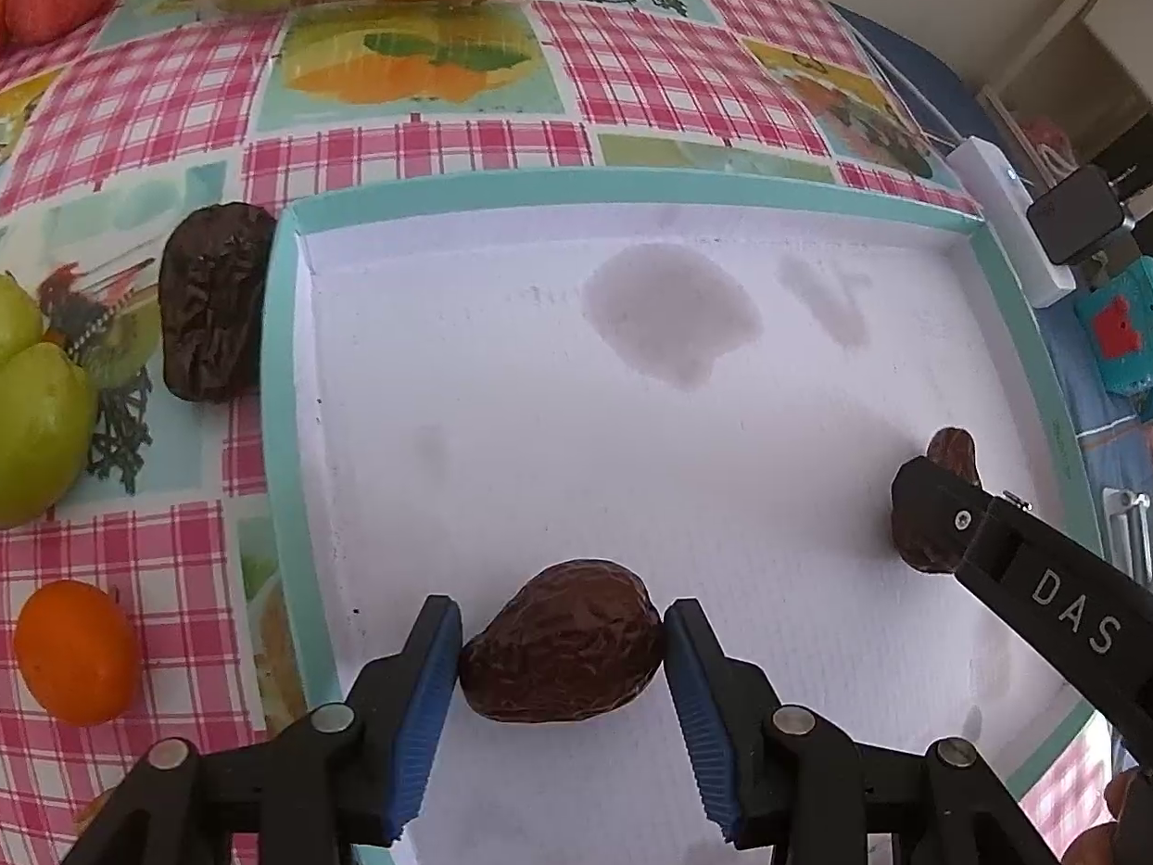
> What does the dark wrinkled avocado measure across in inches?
1.7
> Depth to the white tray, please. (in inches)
4.5
